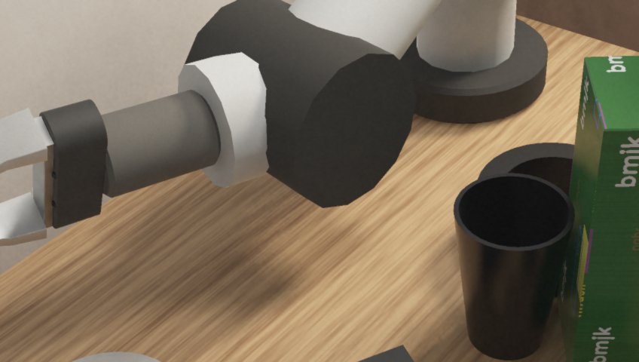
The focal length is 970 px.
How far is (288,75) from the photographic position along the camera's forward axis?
0.597 meters

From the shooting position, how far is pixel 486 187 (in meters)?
0.593

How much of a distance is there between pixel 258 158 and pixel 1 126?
159 mm

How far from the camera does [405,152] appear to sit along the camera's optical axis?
0.790 meters

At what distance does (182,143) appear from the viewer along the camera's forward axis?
23.44 inches

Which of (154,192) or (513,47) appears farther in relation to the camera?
(513,47)

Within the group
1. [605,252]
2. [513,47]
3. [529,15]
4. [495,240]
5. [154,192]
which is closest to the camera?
[605,252]

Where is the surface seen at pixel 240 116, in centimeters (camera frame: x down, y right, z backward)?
(-4.0, -4.9, -59.5)

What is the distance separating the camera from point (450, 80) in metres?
0.805

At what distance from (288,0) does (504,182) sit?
1.801ft

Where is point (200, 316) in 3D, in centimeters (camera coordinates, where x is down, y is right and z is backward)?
(9.3, -8.2, -66.3)

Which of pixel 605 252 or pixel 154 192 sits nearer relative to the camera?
pixel 605 252

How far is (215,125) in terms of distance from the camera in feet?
1.989

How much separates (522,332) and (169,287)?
0.250m

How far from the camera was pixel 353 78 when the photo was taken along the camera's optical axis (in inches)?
23.49

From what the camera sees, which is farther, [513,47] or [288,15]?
[513,47]

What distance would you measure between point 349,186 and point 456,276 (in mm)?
104

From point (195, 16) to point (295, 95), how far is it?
420 mm

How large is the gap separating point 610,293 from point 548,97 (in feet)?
1.056

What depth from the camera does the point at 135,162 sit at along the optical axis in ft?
1.911

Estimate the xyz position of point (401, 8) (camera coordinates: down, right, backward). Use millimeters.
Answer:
(-115, 55, -646)

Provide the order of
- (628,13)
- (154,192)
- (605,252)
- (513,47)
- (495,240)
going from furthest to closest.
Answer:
1. (628,13)
2. (513,47)
3. (154,192)
4. (495,240)
5. (605,252)

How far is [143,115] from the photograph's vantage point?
0.592 metres
